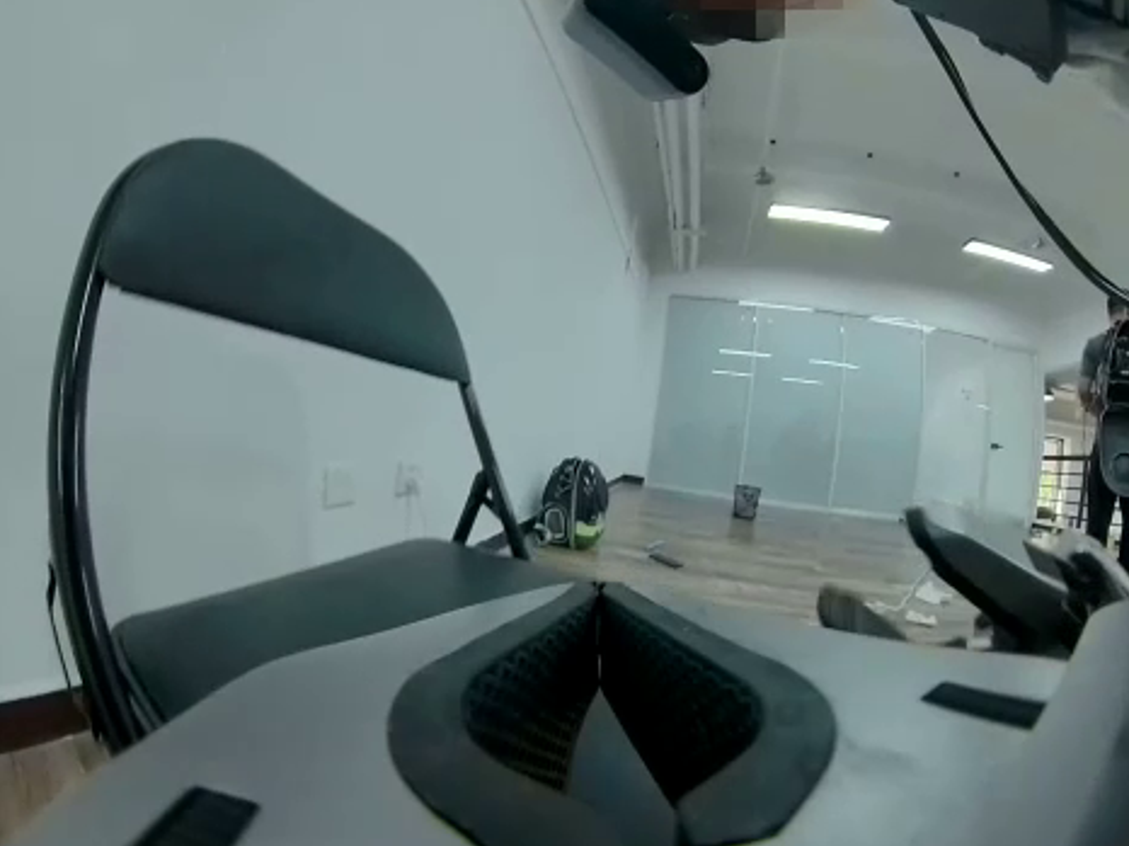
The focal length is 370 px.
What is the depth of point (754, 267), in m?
3.682
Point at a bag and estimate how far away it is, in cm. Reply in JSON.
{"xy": [577, 502], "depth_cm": 154.2}
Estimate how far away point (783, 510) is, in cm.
313.0
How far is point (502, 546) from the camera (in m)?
1.389
